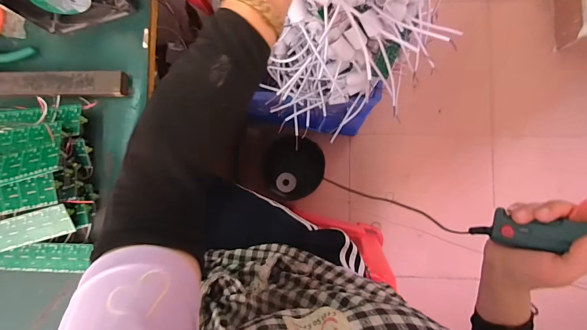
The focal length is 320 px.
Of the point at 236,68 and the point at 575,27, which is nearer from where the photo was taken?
the point at 236,68

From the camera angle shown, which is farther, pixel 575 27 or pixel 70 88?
pixel 575 27

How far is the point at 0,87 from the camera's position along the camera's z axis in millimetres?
409

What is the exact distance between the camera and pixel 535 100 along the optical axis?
1.29 meters

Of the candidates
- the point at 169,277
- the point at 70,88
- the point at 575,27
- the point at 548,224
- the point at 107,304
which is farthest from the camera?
the point at 575,27

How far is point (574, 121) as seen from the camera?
47.01 inches

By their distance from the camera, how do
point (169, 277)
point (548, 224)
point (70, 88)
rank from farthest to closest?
point (70, 88) → point (548, 224) → point (169, 277)

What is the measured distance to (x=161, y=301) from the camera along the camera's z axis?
199 mm

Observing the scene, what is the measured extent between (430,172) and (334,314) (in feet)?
3.39

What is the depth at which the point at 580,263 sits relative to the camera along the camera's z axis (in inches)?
11.69

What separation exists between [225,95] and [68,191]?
246mm

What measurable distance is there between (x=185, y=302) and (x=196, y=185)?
0.290ft

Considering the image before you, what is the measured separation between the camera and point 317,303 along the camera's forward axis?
34.1 cm

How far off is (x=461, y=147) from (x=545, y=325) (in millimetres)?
951

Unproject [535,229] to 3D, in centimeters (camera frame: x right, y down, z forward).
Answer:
(25.6, 6.8, 33.6)

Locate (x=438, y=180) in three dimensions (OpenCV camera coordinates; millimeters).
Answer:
(545, 59, 1190)

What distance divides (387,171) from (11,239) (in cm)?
106.9

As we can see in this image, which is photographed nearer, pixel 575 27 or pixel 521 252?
pixel 521 252

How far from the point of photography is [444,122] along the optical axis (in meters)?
1.21

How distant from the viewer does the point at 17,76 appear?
0.41 m

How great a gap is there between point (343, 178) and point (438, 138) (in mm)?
395

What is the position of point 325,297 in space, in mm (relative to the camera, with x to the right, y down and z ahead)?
(34, 140, 336)

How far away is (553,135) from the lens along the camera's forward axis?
4.094 ft
